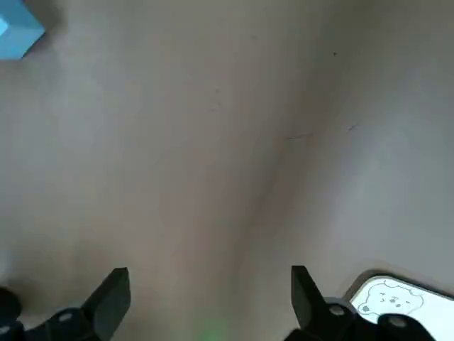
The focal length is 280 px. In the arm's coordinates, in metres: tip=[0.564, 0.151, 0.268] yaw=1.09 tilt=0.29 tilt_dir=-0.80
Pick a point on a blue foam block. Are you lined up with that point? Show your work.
Blue foam block: pixel (21, 30)
Spot straight below the gripper: (239, 139)
Gap right in the image ≈ -0.261 m
Gap up in the image ≈ 0.142 m
Image right, in the arm's axes = (cos(yaw), sin(yaw)) = (cos(1.09), sin(1.09)) = (0.462, 0.887)
Image up, in the arm's axes = (-sin(yaw), cos(yaw)) = (-0.887, 0.462)
Move = gap right × image right + gap up × image up = -0.261 × (0.462, 0.887) + 0.142 × (-0.887, 0.462) = (-0.247, -0.166) m
Target = tip + move = (0.564, 0.151) + (-0.247, -0.166) = (0.317, -0.015) m
Length of the move = √((-0.247)² + (-0.166)²) = 0.298 m
Lined up (within 0.02 m)? 0.298 ≥ 0.02, so no
